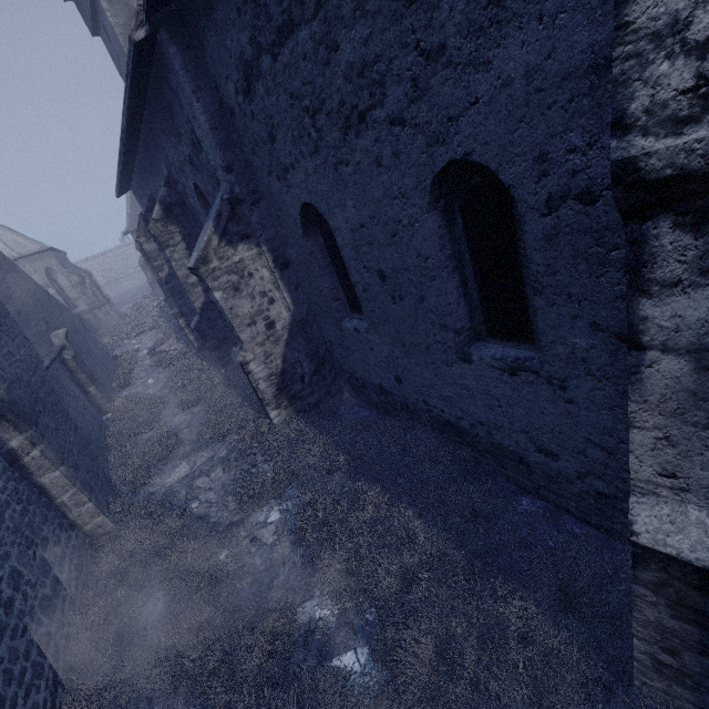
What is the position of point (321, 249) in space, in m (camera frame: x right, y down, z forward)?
(-0.56, -1.79, 6.07)

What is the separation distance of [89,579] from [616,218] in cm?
838

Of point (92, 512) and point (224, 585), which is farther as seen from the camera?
point (92, 512)

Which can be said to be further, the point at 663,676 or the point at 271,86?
the point at 271,86

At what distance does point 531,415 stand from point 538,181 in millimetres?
2419

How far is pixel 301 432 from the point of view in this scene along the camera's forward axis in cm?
712

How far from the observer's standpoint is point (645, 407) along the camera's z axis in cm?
173

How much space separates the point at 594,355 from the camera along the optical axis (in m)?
2.92

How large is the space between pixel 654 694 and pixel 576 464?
1.75m

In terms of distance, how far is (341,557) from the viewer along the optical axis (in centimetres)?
447

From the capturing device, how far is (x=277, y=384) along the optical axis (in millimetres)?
7422

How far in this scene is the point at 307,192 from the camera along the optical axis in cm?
507

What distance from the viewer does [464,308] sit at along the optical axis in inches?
161

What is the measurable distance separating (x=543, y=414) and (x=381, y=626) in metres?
2.80

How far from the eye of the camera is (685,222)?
1322 mm

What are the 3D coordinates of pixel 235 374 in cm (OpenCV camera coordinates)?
(-360, 62, 1072)

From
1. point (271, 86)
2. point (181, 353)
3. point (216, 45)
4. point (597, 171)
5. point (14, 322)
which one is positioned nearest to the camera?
point (597, 171)

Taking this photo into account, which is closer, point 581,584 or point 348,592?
point 581,584

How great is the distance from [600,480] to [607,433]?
0.68 metres

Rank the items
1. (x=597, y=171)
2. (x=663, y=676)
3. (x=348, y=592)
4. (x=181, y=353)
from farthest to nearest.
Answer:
1. (x=181, y=353)
2. (x=348, y=592)
3. (x=663, y=676)
4. (x=597, y=171)

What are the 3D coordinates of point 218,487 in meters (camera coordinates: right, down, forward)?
(-2.68, 2.64, 7.00)

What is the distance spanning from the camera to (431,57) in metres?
2.68

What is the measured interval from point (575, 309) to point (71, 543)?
26.8ft
